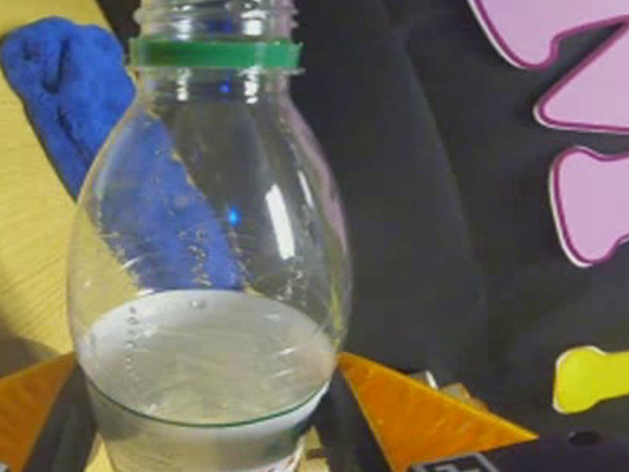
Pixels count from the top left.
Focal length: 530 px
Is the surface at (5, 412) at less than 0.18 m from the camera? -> yep
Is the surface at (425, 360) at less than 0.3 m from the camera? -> nope
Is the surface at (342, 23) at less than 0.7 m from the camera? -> yep
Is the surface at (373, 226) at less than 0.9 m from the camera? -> yep
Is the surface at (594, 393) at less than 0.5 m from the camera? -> nope
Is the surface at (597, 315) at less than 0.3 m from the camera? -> nope
